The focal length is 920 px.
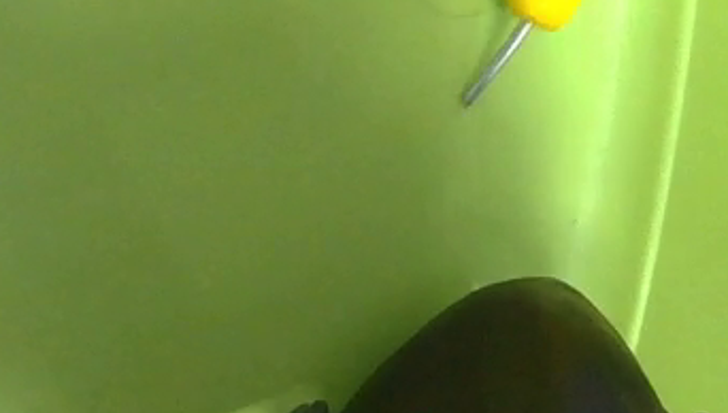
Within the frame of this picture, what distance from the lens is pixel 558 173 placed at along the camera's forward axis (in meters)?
0.177

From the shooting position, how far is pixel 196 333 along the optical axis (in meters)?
0.150

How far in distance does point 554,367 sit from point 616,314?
0.064 metres

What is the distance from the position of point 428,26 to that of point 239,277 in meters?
0.050

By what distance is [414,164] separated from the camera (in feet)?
0.524

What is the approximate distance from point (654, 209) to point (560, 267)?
0.073 feet

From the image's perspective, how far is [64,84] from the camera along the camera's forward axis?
0.424 ft

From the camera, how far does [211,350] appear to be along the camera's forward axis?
15.2 cm

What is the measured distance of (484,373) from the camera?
12.9 cm

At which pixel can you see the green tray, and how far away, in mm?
(88, 130), 133 mm

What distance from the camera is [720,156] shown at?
0.167 meters

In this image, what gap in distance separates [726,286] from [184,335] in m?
0.099

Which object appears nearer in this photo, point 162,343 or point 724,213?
point 162,343

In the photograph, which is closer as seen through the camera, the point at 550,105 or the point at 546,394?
the point at 546,394

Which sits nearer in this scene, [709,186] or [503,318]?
[503,318]

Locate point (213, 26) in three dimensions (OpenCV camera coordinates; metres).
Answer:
(-0.019, -0.024, 0.136)

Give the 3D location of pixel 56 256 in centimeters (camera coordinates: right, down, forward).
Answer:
(-4.0, 0.7, 13.6)

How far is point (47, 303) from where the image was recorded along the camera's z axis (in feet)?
0.448
